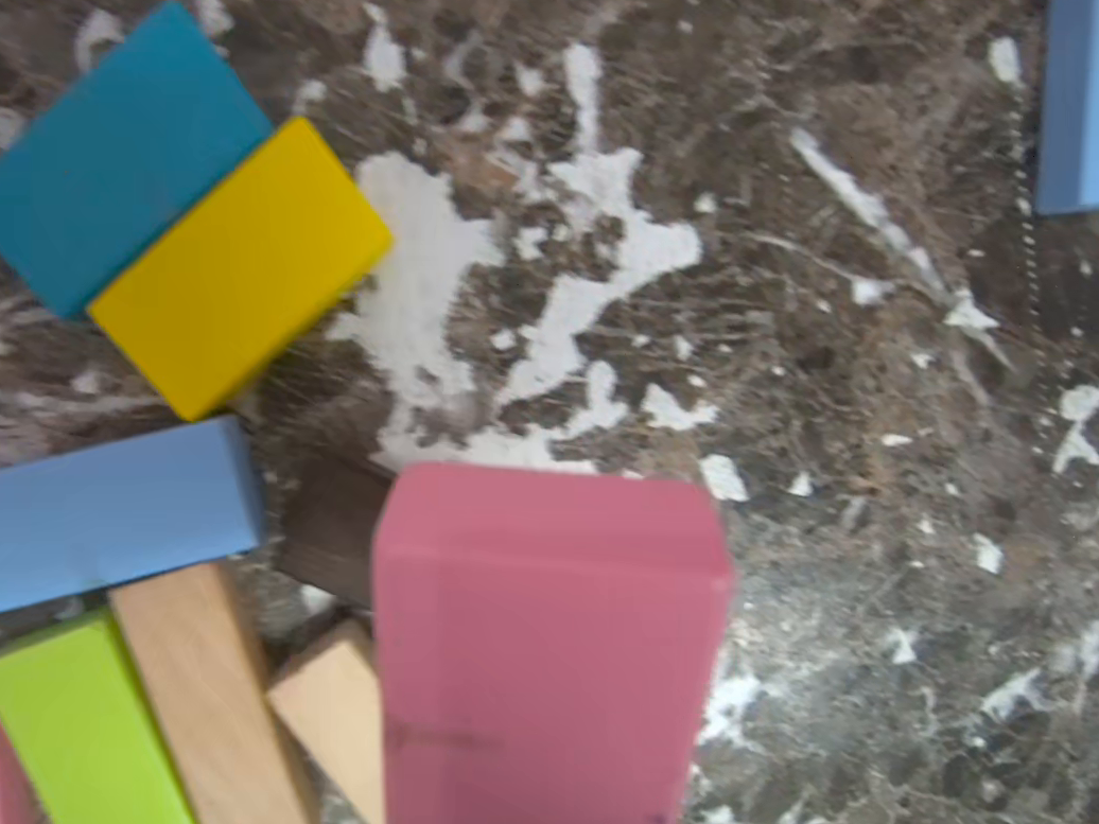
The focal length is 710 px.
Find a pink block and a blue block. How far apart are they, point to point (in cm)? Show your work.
Pink block: pixel (551, 588), depth ≈ 5.7 cm
Blue block: pixel (154, 123), depth ≈ 14.7 cm
Offset across the image ≈ 11.1 cm
Depth offset = 14.7 − 5.7 = 9.0 cm
Distance = √(offset across the image² + depth offset²) = √(11.1² + 9.0²) = 14.3 cm
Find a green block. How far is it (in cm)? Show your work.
Position in the image: (63, 684)
Edges: (29, 779), (156, 726)
Apparent size = √((156 − 29)² + (779 − 726)²) = 138 px
True size ≈ 3.1 cm
Distance from the camera = focal length × true size ÷ apparent size = 710 × 3.1 ÷ 138 = 15.9 cm
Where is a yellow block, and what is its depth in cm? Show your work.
Position in the image: (281, 239)
Edges: (138, 369), (349, 177)
Apparent size = √((349 − 138)² + (369 − 177)²) = 285 px
True size ≈ 6.0 cm
Distance from the camera = focal length × true size ÷ apparent size = 710 × 6.0 ÷ 285 = 14.9 cm
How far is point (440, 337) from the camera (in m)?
0.176
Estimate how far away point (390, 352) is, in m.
0.176
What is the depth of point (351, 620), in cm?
18.3
